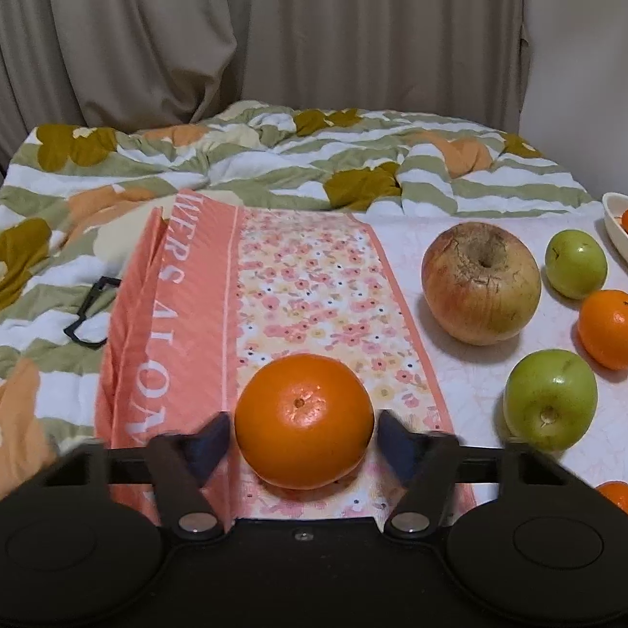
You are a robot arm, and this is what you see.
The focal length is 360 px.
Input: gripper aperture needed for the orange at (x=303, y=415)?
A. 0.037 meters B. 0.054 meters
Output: B
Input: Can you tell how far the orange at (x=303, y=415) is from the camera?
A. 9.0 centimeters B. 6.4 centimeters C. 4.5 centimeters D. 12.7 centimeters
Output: D
